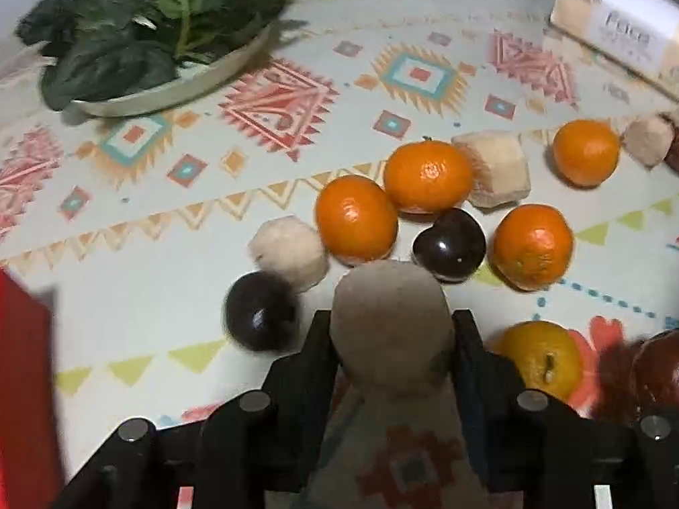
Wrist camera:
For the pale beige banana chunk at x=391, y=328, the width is 0.031 m.
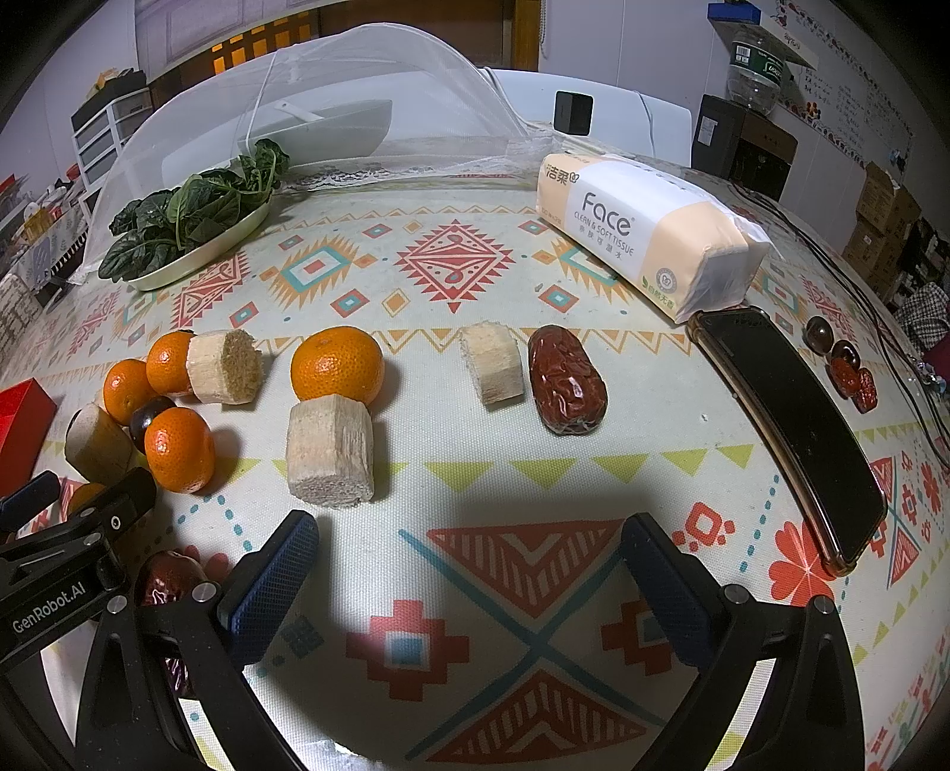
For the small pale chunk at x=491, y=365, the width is 0.019 m.
